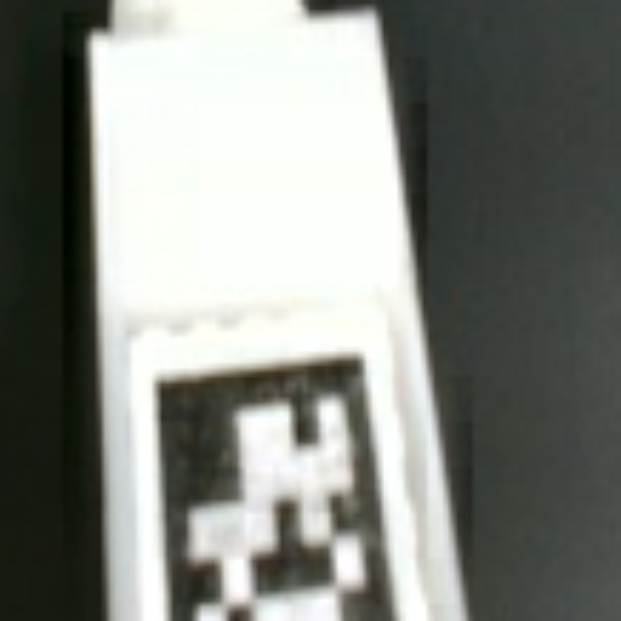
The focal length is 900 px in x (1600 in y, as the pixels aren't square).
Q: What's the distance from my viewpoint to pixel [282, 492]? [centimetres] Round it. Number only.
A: 8
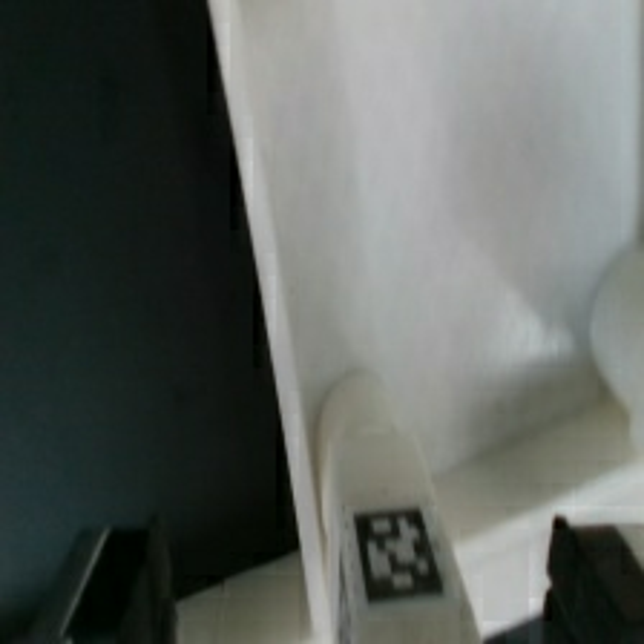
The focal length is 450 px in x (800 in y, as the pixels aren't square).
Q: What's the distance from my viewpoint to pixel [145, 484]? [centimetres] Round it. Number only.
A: 18
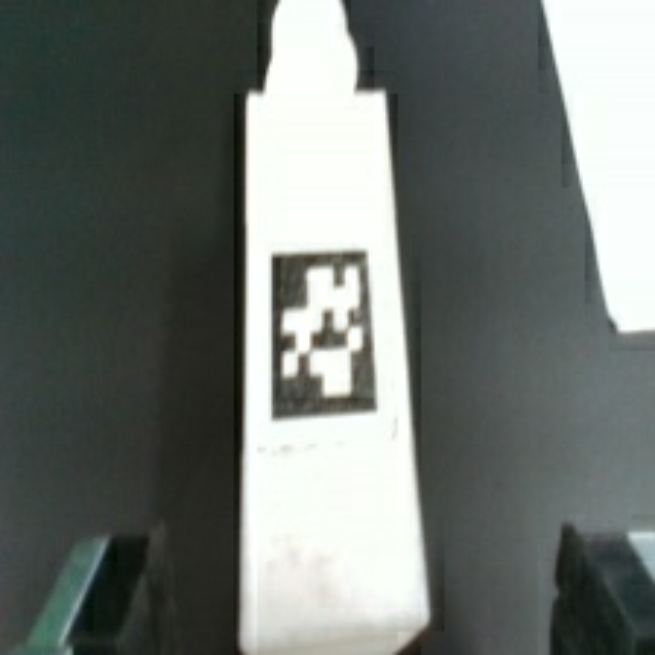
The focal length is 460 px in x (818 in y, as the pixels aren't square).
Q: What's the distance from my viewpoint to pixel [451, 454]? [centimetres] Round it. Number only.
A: 11
